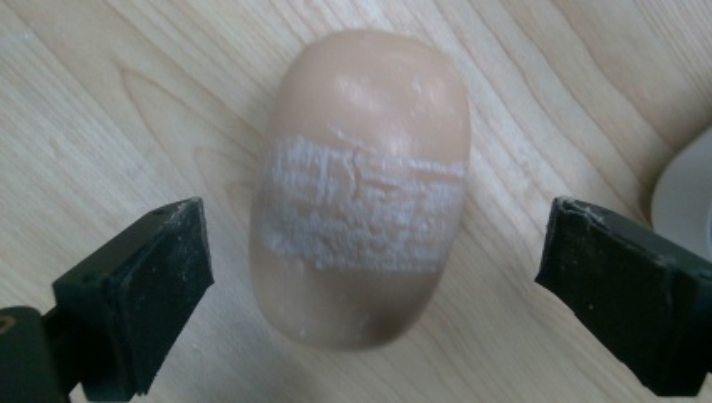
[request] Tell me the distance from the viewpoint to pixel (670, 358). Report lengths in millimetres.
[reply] Somewhere near 63mm.
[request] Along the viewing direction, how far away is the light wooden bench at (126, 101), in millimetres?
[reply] It's roughly 111mm from the lens.
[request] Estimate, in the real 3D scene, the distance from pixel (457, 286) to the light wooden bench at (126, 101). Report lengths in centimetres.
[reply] That's roughly 12.3cm.
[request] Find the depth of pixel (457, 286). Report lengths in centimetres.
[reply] I'd say 12.6cm.
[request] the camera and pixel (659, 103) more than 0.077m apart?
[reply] yep
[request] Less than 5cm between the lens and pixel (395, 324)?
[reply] nope
